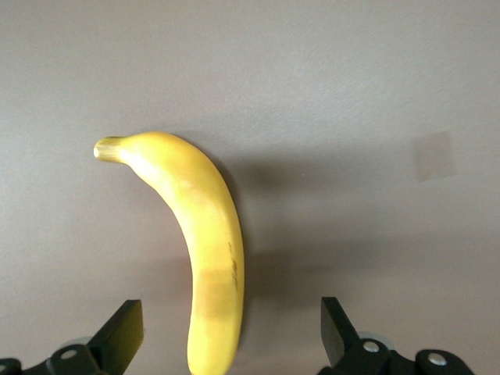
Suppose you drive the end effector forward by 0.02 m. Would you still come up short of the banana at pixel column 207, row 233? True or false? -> True.
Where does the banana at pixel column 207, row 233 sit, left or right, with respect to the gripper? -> left
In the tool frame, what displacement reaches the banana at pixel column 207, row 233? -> 0.019 m to the left, 0.032 m up, 0.033 m forward.
